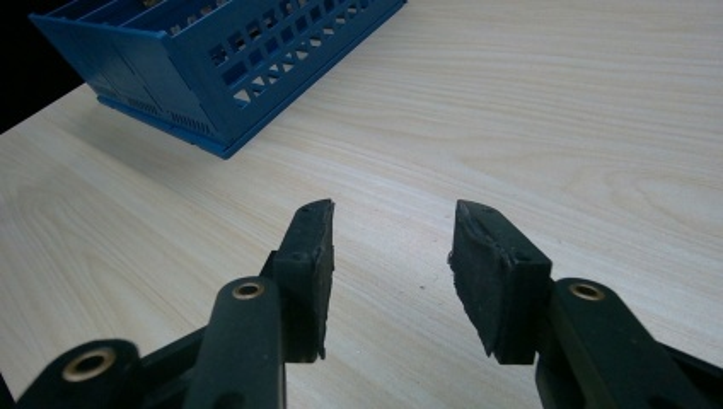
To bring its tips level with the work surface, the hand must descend 7.3 centimeters.
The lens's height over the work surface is 16.2 centimeters.
